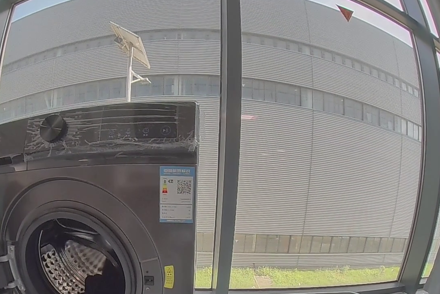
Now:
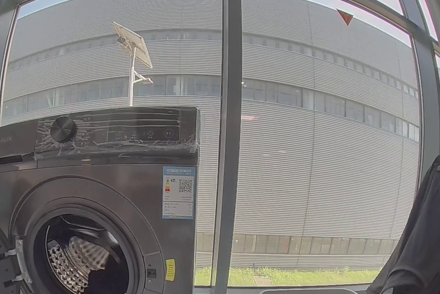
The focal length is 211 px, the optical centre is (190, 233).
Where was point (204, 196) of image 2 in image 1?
[203, 196]
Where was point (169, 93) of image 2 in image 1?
[167, 93]
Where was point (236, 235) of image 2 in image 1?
[237, 235]
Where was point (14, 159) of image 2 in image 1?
[3, 160]
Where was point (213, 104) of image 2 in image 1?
[212, 104]
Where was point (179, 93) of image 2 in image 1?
[177, 93]
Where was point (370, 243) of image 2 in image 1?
[370, 241]
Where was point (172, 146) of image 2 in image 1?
[169, 144]
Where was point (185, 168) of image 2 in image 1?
[184, 168]
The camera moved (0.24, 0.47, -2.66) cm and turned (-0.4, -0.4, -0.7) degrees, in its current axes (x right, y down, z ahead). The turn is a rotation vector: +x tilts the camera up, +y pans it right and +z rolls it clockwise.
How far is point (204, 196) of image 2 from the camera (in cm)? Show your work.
Match in image 1: (203, 196)
Lens distortion: small
Without the rotation = (203, 196) rotated by (0.4, 0.4, 0.7) degrees = (205, 195)
Parallax in x = 205 - 204 = 1 px, too small to triangulate
Depth by eye ≈ 107.2 cm
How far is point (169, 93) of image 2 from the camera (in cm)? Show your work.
Match in image 1: (167, 93)
Lens distortion: too large to triangulate
Depth by eye ≈ 94.1 cm
